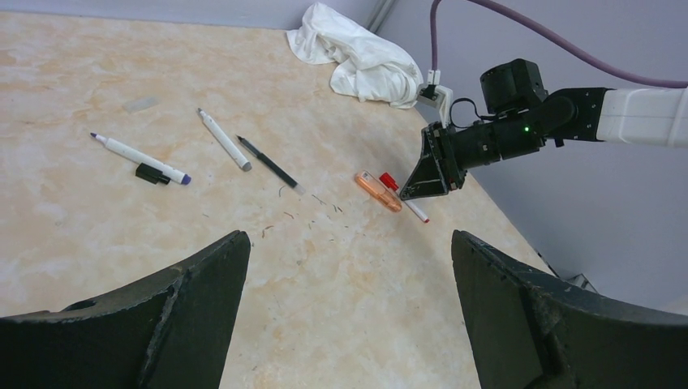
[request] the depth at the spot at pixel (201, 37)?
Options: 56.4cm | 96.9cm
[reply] 56.4cm
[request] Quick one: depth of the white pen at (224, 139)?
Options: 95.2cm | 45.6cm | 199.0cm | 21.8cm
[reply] 45.6cm
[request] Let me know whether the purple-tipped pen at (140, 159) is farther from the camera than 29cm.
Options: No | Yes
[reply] Yes
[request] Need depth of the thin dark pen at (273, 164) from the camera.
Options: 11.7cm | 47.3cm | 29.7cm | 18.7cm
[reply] 47.3cm
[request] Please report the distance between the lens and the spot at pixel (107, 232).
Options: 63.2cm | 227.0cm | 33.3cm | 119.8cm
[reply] 33.3cm
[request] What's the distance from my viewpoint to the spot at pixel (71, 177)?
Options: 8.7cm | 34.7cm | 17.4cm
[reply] 34.7cm
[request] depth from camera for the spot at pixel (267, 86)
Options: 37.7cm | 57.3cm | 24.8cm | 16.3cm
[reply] 57.3cm
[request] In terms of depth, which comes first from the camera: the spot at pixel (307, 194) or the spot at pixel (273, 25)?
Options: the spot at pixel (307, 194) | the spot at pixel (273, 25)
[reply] the spot at pixel (307, 194)
